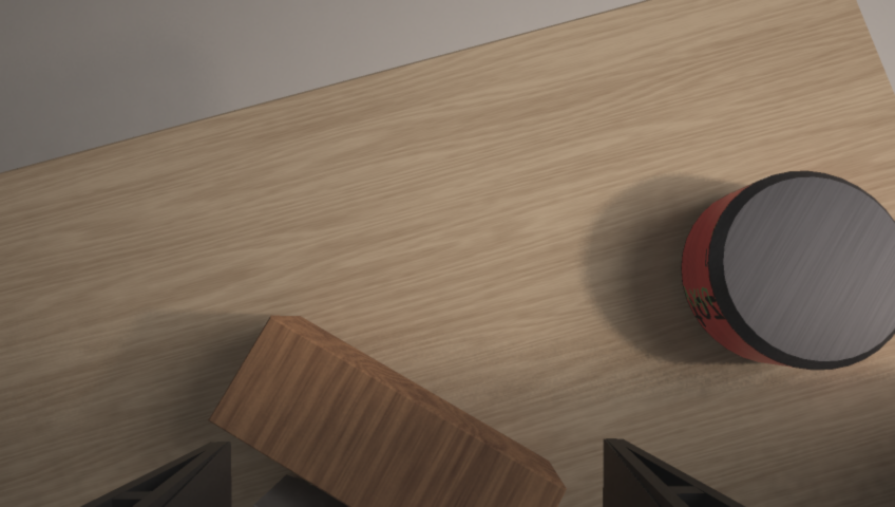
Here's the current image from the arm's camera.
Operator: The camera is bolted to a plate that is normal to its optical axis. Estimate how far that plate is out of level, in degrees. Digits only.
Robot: 7
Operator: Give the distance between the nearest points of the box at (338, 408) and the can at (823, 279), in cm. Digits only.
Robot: 9.6
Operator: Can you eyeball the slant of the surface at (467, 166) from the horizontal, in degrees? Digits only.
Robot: 0
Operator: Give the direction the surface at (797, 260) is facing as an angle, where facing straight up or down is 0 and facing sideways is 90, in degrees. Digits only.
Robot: 0
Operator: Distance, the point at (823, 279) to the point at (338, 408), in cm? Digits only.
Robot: 20.6
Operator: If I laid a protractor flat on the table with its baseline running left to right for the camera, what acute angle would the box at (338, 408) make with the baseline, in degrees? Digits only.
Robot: 29
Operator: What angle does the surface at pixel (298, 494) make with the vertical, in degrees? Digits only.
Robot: 0
